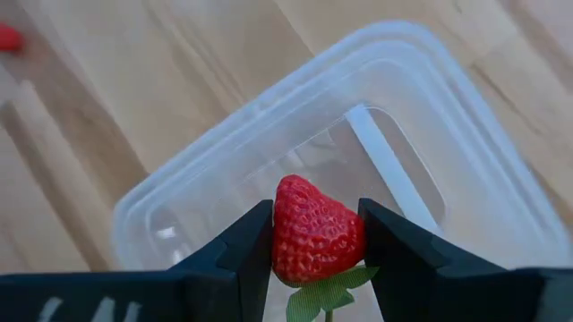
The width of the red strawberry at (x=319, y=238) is 2.8 centimetres.
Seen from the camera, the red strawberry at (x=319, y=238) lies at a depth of 8.6 centimetres.
